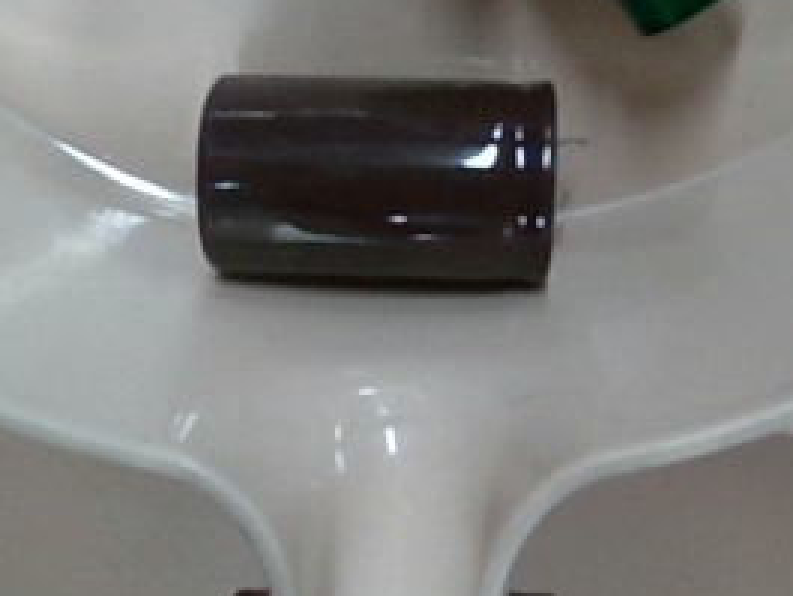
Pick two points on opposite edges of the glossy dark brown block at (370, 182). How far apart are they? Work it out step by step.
Real span ≈ 5.0 cm
Endpoints: (195, 178), (554, 187)
Apparent span = sqrt((554 - 195)^2 + (187 - 178)^2) = 359 px
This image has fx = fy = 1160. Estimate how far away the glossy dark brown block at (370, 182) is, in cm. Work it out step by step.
Depth = focal length * real span / apparent span = 1160 * 5.0 / 359 = 16.2 cm
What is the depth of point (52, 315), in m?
0.152
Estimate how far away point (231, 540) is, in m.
0.409
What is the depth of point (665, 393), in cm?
14.3
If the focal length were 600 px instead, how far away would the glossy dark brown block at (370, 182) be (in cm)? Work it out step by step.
Depth = focal length * real span / apparent span = 600 * 5.0 / 359 = 8.4 cm
